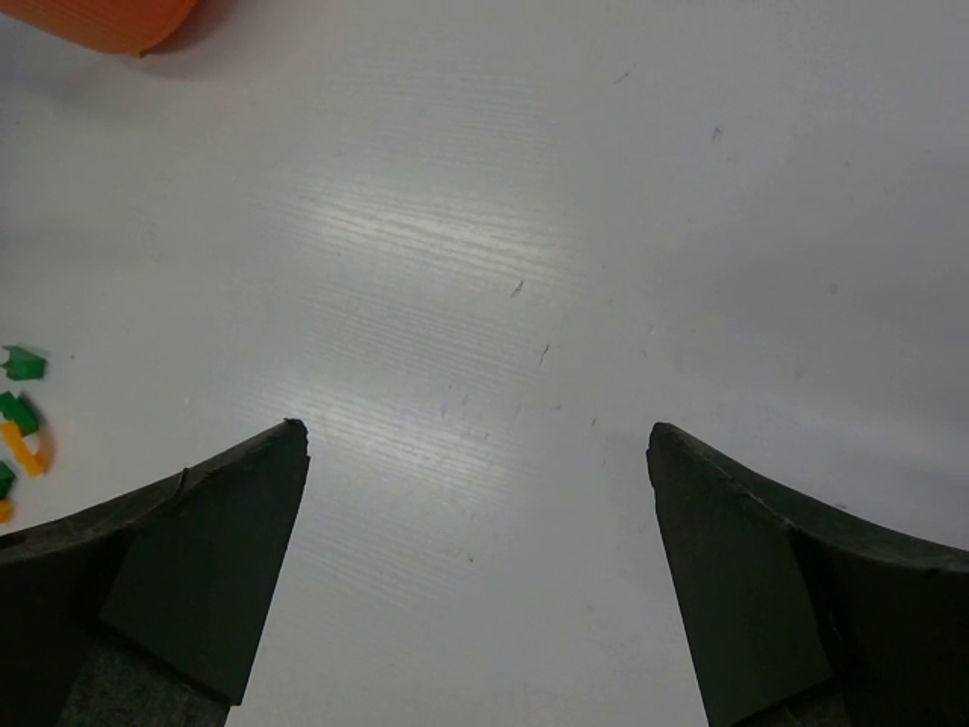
Question: If someone slid the green lego at column 24, row 364 over to the orange tub at column 109, row 26, would it travel up or down in the frame?
Answer: up

Question: which way from the orange tub at column 109, row 26 is the gripper in the image, left or right?
Answer: right

Question: After the gripper moves 10 centimetres in its pointing direction, are the fingertips beyond the point level with the green lego at column 24, row 364? Write 1 for yes and 0 for no.
Answer: 0

Question: For the green lego at column 24, row 364 to end up horizontally centred in the image, which way sideways does it need to move?
Answer: right

